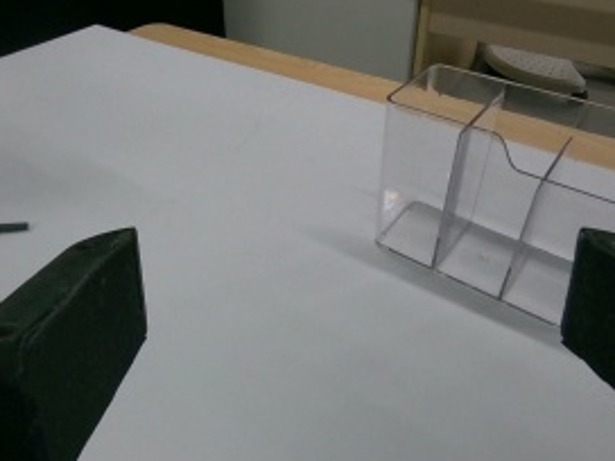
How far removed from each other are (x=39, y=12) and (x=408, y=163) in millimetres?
1303

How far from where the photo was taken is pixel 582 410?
8.94 inches

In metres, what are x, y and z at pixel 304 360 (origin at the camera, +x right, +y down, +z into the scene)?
(-0.002, 0.066, 0.249)

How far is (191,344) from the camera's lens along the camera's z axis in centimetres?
25.7

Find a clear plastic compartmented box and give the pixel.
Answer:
[521, 190]

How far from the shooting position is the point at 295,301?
0.28 metres

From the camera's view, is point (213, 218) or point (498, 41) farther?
point (498, 41)

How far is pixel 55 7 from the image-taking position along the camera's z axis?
124.0 centimetres

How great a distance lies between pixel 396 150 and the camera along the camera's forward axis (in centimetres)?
26.4

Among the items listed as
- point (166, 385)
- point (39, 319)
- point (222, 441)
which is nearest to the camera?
point (39, 319)

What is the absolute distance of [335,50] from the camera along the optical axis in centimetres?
162.9

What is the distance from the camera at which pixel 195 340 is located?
0.26 m

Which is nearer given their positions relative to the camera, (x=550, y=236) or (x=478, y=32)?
(x=550, y=236)

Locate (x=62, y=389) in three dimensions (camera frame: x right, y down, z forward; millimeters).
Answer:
(-33, 22, 66)

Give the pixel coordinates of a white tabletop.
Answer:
[204,186]

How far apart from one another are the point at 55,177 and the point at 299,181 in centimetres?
18.8

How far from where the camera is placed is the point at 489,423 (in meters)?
0.22

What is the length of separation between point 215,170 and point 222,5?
150.0 cm

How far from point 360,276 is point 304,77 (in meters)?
0.33
